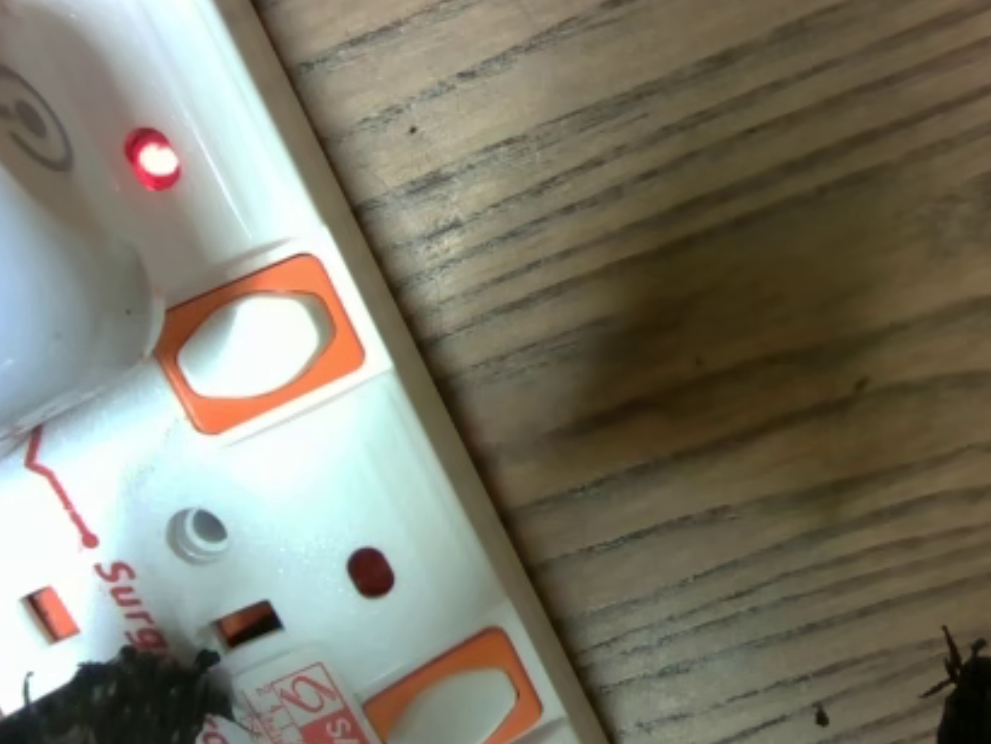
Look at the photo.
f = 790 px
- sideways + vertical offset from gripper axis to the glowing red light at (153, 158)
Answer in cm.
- The in-plane displacement from the gripper axis to the glowing red light at (153, 158) amounts to 4.7 centimeters left and 6.1 centimeters up.
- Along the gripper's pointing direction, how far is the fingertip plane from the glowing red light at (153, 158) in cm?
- Around 1.9 centimeters to go.
